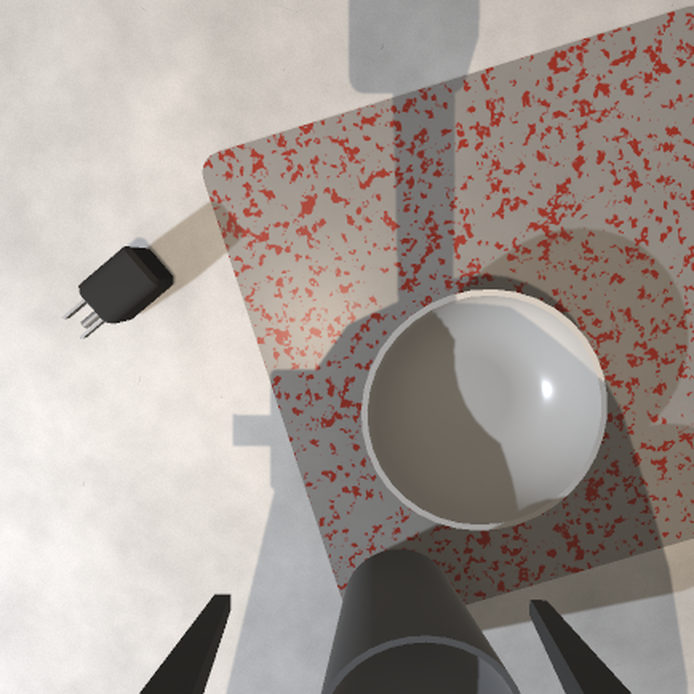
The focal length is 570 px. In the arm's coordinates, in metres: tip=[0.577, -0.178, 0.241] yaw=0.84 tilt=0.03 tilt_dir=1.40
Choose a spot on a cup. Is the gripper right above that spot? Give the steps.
Cup: at (413, 674)
Going straight down, the gripper lands at: (360, 437)
Gap right in the image ≈ 0.031 m
Gap up in the image ≈ -0.129 m
Image right, in the arm's axes = (cos(yaw), sin(yaw)) = (cos(0.84), sin(0.84)) = (0.667, 0.745)
Image up, in the arm's axes = (-sin(yaw), cos(yaw)) = (-0.745, 0.667)
Move = gap right × image right + gap up × image up = 0.031 × (0.667, 0.745) + (-0.129) × (-0.745, 0.667) = (0.117, -0.063) m
Target = tip + move = (0.577, -0.178) + (0.117, -0.063) = (0.694, -0.241) m
Distance to move = √(0.117² + (-0.063)²) = 0.133 m
Lined up (within 0.02 m)? 0.133 ≥ 0.02, so no
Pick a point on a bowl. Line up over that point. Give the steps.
Bowl: at (483, 410)
Going straight down, the gripper lands at: (360, 437)
Gap right in the image ≈ 0.068 m
Gap up in the image ≈ 0.017 m
Image right, in the arm's axes = (cos(yaw), sin(yaw)) = (cos(0.84), sin(0.84)) = (0.667, 0.745)
Image up, in the arm's axes = (-sin(yaw), cos(yaw)) = (-0.745, 0.667)
Move = gap right × image right + gap up × image up = 0.068 × (0.667, 0.745) + 0.017 × (-0.745, 0.667) = (0.033, 0.062) m
Target = tip + move = (0.577, -0.178) + (0.033, 0.062) = (0.610, -0.116) m
Distance to move = √(0.033² + 0.062²) = 0.070 m
Already lined up (within 0.02 m)? 0.070 ≥ 0.02, so no
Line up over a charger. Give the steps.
Charger: at (122, 288)
Going straight down, the gripper lands at: (360, 437)
Gap right in the image ≈ -0.118 m
Gap up in the image ≈ 0.082 m
Image right, in the arm's axes = (cos(yaw), sin(yaw)) = (cos(0.84), sin(0.84)) = (0.667, 0.745)
Image up, in the arm's axes = (-sin(yaw), cos(yaw)) = (-0.745, 0.667)
Move = gap right × image right + gap up × image up = -0.118 × (0.667, 0.745) + 0.082 × (-0.745, 0.667) = (-0.140, -0.033) m
Target = tip + move = (0.577, -0.178) + (-0.140, -0.033) = (0.437, -0.211) m
Distance to move = √((-0.140)² + (-0.033)²) = 0.144 m
Already lined up (within 0.02 m)? 0.144 ≥ 0.02, so no
